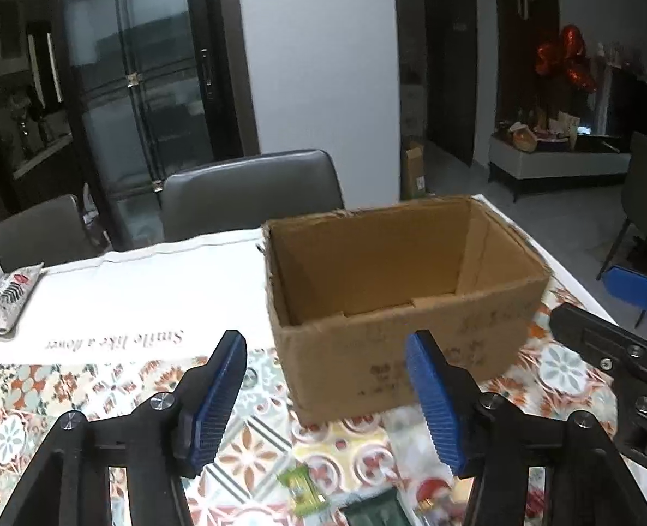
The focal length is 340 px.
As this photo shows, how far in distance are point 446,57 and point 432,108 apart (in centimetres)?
63.1

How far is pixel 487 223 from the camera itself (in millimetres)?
323

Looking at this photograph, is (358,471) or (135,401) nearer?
(358,471)

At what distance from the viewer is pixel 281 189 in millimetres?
650

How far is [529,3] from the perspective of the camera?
150.0cm

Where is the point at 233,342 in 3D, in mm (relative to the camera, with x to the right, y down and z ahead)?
(-32, 29, 116)

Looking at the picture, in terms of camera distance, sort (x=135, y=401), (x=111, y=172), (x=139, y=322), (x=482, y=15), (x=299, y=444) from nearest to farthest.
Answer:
(x=299, y=444)
(x=135, y=401)
(x=139, y=322)
(x=111, y=172)
(x=482, y=15)

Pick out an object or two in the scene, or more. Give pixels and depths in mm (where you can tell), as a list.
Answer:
- small green candy (302, 489): 243 mm
- open cardboard box (402, 306)
- printed snack bag (1, 303)

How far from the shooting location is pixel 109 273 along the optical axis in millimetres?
548

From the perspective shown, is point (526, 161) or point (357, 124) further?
point (526, 161)

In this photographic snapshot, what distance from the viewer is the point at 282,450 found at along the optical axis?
28.6 cm

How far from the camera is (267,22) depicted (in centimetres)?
98.0

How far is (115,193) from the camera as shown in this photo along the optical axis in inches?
53.61

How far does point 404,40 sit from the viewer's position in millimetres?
2879

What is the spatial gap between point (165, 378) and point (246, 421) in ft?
0.41

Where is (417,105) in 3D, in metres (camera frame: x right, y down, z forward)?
(0.979, -1.640, 3.140)

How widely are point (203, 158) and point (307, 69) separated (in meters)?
0.59

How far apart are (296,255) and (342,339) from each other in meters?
0.14
